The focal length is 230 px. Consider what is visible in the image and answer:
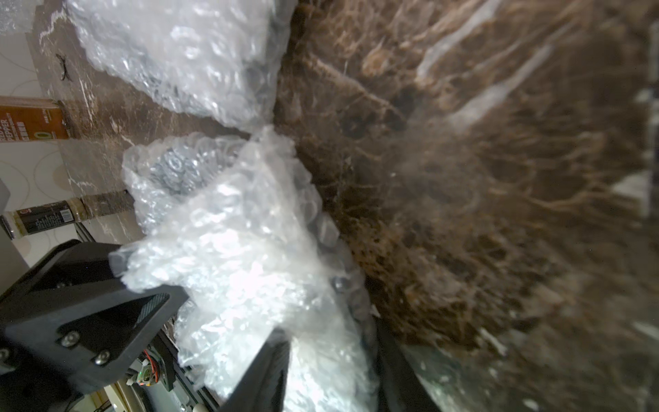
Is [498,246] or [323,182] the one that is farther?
[323,182]

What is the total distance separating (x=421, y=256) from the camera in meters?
0.08

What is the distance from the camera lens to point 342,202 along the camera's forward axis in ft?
0.30

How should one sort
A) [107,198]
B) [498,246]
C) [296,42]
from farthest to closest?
1. [107,198]
2. [296,42]
3. [498,246]

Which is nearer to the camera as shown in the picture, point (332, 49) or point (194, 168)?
point (332, 49)

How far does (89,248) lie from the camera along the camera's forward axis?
0.16 meters

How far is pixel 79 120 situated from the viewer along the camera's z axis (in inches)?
10.88

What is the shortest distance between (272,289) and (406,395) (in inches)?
1.89

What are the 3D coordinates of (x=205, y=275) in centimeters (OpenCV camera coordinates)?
(-4.8, 2.6, 9.0)

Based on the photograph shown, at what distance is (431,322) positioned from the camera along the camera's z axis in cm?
8.2

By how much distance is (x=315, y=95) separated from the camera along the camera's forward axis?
8.6 centimetres

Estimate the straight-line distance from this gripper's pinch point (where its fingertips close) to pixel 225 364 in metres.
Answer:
0.05

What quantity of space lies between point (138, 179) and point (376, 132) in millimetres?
114

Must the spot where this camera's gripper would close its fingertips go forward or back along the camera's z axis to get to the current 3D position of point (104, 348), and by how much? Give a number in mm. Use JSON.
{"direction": "forward", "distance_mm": 42}

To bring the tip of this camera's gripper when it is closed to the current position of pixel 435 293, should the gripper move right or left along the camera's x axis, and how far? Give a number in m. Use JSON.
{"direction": "right", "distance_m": 0.036}

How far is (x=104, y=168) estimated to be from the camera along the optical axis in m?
0.26

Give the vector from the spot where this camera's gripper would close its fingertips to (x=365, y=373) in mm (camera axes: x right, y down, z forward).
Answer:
(12, 5, -14)

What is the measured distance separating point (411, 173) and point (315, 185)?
39mm

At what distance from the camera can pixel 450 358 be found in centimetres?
8.1

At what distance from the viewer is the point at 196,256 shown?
87 millimetres

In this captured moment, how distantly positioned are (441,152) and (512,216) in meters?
0.02

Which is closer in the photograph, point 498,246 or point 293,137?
point 498,246

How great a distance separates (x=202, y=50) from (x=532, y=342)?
0.401 ft

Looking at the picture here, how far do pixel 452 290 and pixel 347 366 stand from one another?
0.143 ft

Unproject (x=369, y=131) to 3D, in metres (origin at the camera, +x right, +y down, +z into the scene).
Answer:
(0.014, -0.023, 0.078)

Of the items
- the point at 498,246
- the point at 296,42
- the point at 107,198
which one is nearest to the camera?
the point at 498,246

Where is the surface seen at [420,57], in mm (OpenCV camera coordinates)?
(26, -38, 64)
